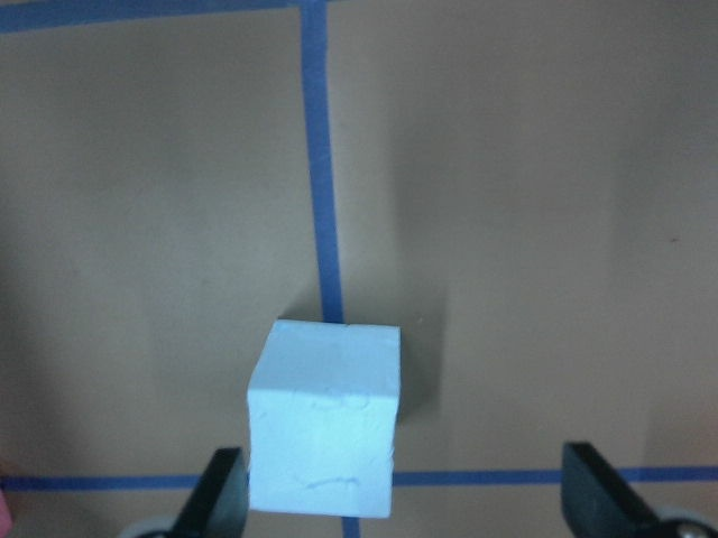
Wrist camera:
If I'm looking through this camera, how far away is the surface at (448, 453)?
0.276 metres
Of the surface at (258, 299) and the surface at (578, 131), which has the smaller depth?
the surface at (578, 131)
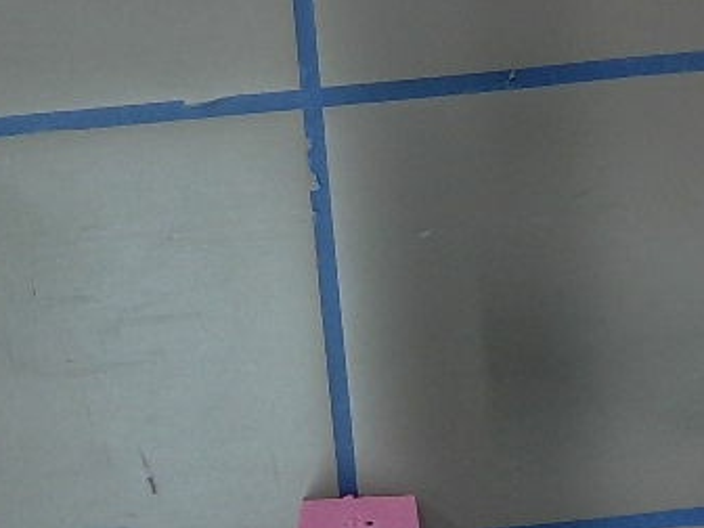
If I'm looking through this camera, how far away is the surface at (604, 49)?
0.486 metres
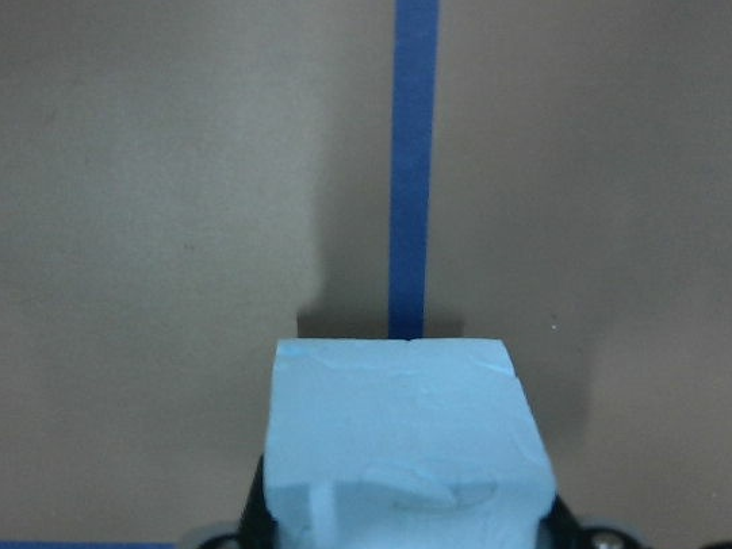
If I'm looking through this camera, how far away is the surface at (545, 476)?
0.125 metres
